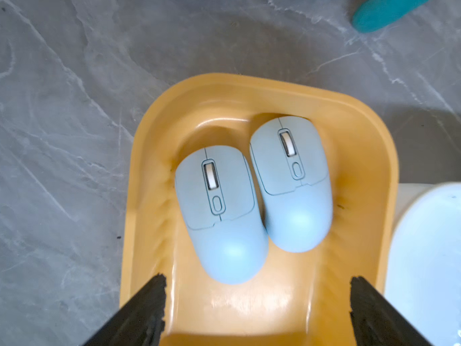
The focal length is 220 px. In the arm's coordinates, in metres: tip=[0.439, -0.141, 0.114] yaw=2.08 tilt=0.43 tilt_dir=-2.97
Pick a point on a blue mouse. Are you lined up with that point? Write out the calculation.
Blue mouse: at (213, 178)
Spot straight below the gripper: (239, 229)
Error right in the image ≈ -0.019 m
Error up in the image ≈ 0.034 m
Image right, in the arm's axes = (cos(yaw), sin(yaw)) = (cos(2.08), sin(2.08)) = (-0.487, 0.873)
Image up, in the arm's axes = (-sin(yaw), cos(yaw)) = (-0.873, -0.487)
Move = error right × image right + error up × image up = -0.019 × (-0.487, 0.873) + 0.034 × (-0.873, -0.487) = (-0.020, -0.033) m
Target = tip + move = (0.439, -0.141) + (-0.020, -0.033) = (0.419, -0.174) m
Length of the move = √((-0.020)² + (-0.033)²) = 0.039 m
Lined up (within 0.02 m)? 0.039 ≥ 0.02, so no
